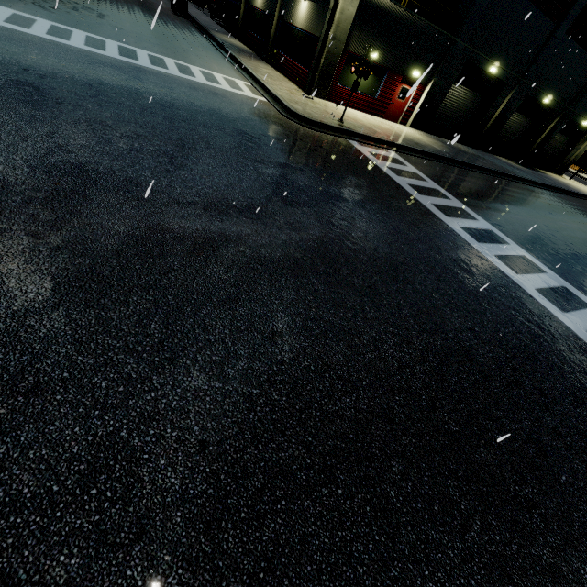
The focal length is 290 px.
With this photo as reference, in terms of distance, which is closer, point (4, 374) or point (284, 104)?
point (4, 374)

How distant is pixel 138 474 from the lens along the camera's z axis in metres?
2.34

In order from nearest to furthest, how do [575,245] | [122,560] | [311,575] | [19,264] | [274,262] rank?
[122,560] < [311,575] < [19,264] < [274,262] < [575,245]

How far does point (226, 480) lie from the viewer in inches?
98.7

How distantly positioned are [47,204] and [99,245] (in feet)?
3.59

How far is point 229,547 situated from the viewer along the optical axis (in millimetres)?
2211

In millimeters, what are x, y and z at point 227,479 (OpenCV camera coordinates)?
(-569, 1589, 2512)

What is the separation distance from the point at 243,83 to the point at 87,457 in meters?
16.6

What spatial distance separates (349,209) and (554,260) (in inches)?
319

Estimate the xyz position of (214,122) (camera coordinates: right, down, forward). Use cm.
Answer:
(-241, -519, 891)

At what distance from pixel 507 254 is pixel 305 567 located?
32.4ft

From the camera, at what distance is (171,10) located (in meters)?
26.5

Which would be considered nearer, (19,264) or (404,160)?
(19,264)

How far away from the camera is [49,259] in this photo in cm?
351

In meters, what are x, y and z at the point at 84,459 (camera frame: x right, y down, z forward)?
(-1.64, 1.30, 2.30)

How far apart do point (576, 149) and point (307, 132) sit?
35232 millimetres

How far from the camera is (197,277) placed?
13.4 feet

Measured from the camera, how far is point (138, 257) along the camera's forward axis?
4.00 m

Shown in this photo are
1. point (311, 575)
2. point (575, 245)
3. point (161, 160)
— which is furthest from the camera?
point (575, 245)

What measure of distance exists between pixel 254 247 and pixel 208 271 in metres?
1.08

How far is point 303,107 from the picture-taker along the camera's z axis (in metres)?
13.5

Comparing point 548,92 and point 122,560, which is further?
point 548,92

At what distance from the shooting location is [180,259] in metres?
4.23
